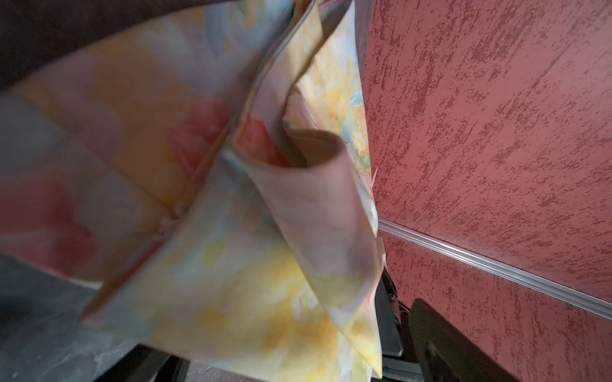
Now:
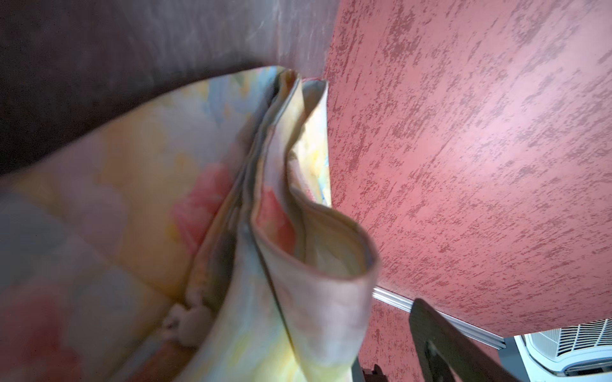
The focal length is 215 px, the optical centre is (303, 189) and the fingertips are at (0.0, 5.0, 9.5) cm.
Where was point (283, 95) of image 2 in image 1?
[293, 24]
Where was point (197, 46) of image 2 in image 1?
out of view
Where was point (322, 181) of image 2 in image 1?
[349, 124]
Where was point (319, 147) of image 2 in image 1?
[342, 83]
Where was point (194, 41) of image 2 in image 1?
out of view
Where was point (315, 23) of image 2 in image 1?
out of view
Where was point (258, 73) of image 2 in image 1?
[266, 1]
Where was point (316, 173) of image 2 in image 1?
[340, 115]
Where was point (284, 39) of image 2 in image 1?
out of view
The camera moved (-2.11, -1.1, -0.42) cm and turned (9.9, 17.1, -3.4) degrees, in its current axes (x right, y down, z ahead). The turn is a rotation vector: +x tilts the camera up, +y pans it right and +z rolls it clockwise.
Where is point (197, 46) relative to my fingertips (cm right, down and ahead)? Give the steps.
Same point in image 1: out of view, so can't triangulate
Depth ~ 8.7 cm
Right of the camera ~ -4.3 cm
Down from the camera ~ -5.4 cm
Offset = (right, down, depth) - fingertips = (-4.3, -5.4, 8.7) - (0.0, 5.0, 9.5) = (-4.3, -10.4, -0.8) cm
Between the fingers? no
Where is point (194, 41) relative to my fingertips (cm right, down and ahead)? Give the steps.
Same point in image 1: out of view, so can't triangulate
Depth ~ 8.5 cm
Right of the camera ~ -4.3 cm
Down from the camera ~ -5.5 cm
Offset = (right, down, depth) - fingertips = (-4.3, -5.5, 8.5) - (0.0, 5.0, 9.5) = (-4.3, -10.5, -1.0) cm
Between the fingers? no
